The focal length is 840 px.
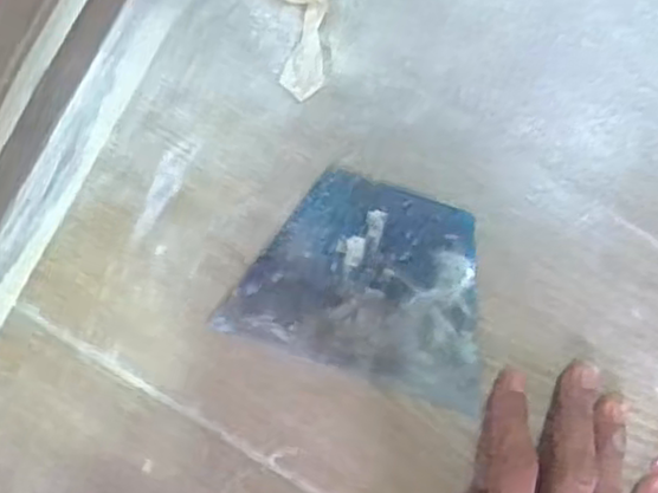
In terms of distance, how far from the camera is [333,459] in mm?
440

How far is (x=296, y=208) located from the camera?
1.422 feet

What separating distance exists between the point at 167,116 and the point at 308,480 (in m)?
0.204

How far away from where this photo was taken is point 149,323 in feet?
1.464

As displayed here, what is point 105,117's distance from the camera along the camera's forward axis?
1.453 feet

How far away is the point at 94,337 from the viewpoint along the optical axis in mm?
450

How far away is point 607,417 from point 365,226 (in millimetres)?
155

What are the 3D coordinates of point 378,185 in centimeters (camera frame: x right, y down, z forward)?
(2.5, -3.1, 42.9)

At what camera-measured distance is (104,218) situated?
44.6 centimetres

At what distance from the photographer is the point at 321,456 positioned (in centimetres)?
44.1

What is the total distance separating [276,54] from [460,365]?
0.184 metres

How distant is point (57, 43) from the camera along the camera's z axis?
0.392 meters

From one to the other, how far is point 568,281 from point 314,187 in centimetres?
13.8

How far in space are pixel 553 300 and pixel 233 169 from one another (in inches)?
6.95

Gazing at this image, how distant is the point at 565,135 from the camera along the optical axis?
41.4cm

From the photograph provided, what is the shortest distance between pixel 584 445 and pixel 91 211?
27.7 cm

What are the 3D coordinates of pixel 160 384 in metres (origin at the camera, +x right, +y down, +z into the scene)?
(-0.090, 0.074, 0.447)

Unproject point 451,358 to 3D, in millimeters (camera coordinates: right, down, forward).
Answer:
(63, 58, 425)
